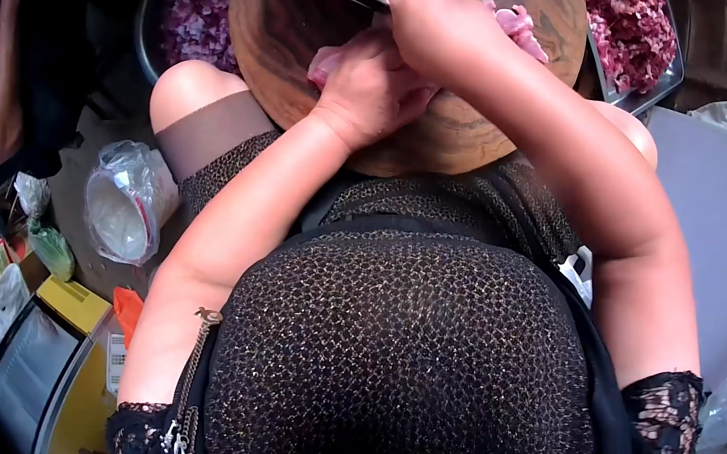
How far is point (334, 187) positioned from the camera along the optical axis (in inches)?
13.85

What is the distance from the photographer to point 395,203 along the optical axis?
306 mm

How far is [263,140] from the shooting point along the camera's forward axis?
0.316 metres

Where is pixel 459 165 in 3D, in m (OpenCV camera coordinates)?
(0.119, -0.076, 0.349)

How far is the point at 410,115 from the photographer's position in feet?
0.939

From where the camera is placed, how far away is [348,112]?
0.265 metres

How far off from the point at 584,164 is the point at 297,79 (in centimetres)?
29.8

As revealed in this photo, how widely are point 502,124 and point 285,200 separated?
7.38 inches

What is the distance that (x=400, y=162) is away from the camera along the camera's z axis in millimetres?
349

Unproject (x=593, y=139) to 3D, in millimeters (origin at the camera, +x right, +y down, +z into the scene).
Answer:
(154, -55, 148)

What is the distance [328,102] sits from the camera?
0.273 m

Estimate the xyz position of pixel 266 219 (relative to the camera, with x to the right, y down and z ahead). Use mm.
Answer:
(-84, -5, 244)

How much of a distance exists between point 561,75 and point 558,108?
218 mm

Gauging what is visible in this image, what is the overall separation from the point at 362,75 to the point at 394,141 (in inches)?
4.27

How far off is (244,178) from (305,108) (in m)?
0.118

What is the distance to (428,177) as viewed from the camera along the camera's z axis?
35.6 cm

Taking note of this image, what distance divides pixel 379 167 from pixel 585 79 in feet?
1.444

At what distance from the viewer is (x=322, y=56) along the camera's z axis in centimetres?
28.5
